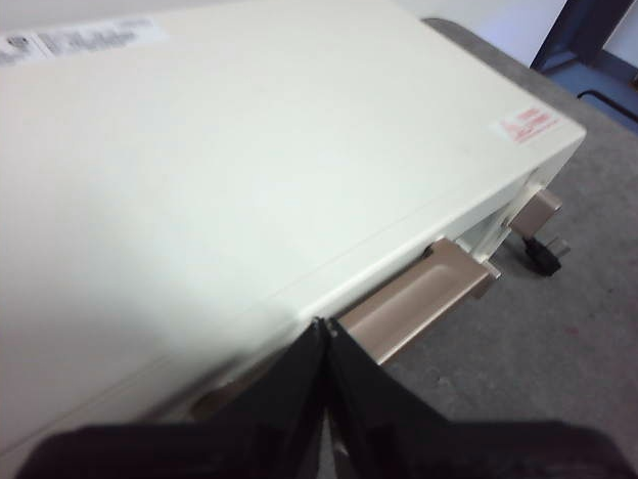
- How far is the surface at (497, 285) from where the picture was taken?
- about 47.0 cm
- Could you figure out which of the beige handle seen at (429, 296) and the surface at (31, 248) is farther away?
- the beige handle seen at (429, 296)
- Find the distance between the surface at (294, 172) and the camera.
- about 20.8 cm
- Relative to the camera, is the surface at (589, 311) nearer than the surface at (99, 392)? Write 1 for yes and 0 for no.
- 0
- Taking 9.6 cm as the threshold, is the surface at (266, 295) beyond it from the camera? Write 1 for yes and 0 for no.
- 1
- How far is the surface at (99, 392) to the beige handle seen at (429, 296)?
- about 12.5 cm
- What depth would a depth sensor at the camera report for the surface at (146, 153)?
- about 19.9 cm
